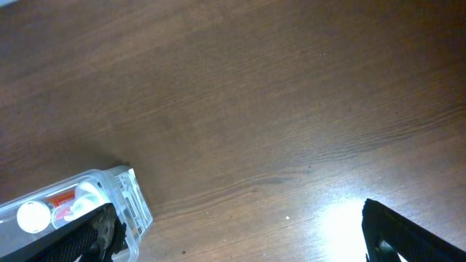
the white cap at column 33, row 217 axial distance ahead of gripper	12 cm
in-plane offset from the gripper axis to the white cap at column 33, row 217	21 cm to the left, 12 cm down
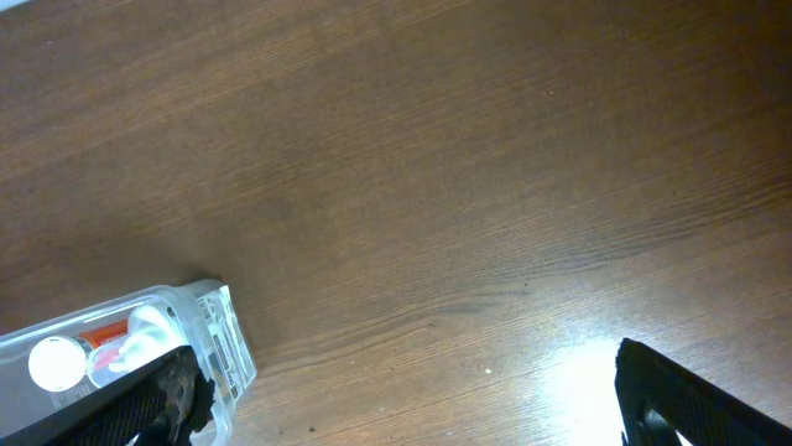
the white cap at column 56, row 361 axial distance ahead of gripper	12 cm
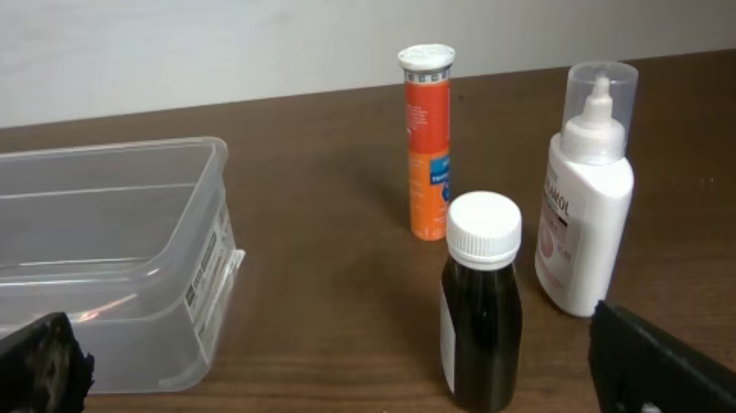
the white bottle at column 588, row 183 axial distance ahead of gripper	14 cm
